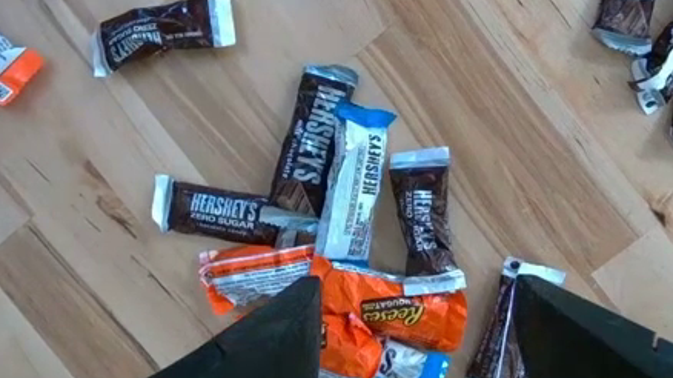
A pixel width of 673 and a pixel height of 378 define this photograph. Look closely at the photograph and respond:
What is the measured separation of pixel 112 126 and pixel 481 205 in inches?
8.11

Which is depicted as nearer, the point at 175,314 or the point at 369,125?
the point at 369,125

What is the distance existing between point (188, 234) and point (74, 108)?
9.4 centimetres

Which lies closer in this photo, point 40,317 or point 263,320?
point 263,320

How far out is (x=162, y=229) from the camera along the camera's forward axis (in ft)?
0.931

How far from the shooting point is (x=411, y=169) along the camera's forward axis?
25.7 cm

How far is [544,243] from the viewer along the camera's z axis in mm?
258

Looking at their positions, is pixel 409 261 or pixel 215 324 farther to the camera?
pixel 215 324

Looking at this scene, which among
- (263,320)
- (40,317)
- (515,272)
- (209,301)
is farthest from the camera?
(40,317)

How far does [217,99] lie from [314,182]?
72mm

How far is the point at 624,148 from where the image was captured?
252 mm

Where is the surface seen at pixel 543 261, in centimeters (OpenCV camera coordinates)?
(11.1, 3.9, 25.8)

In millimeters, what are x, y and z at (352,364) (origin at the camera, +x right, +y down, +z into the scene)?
(8, 83, 233)

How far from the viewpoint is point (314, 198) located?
0.260 meters

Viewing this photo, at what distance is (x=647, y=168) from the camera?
0.822 ft

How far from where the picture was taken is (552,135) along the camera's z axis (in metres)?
0.257

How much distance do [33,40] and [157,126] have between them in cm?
8.4

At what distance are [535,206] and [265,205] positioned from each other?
0.470 ft

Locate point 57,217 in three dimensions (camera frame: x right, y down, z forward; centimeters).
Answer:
(-15.6, 1.6, 29.2)

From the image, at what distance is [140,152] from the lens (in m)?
0.285

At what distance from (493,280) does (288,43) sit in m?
0.168

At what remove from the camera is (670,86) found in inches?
9.40

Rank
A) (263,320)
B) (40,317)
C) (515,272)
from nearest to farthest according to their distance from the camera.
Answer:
(263,320)
(515,272)
(40,317)
